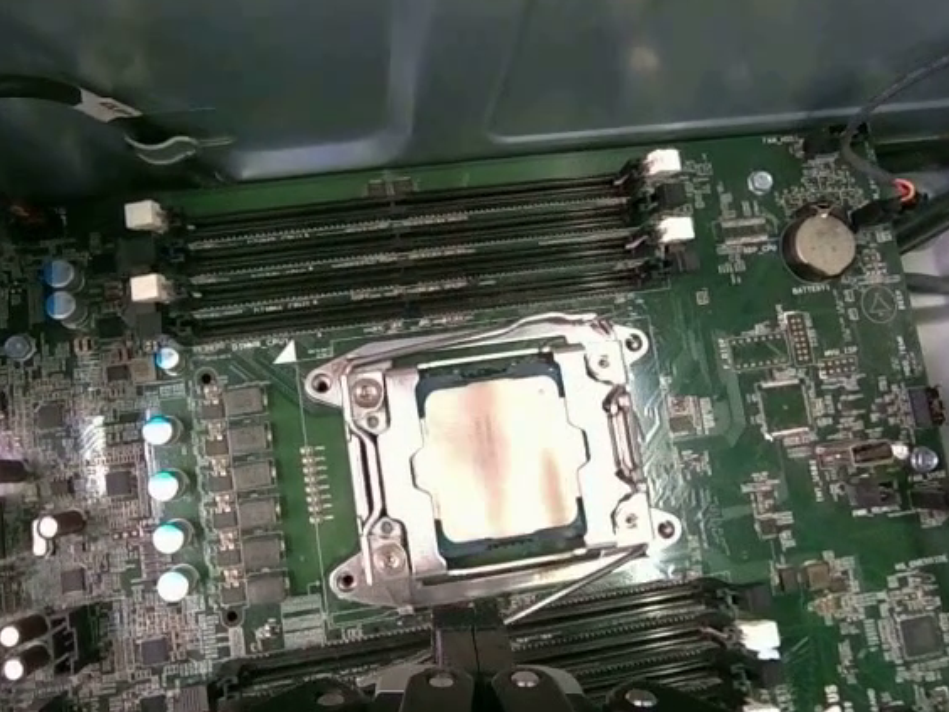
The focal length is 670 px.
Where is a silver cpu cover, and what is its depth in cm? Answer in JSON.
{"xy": [495, 438], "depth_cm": 18.7}
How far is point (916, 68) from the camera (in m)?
0.19
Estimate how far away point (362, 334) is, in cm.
19.5
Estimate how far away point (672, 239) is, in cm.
19.0
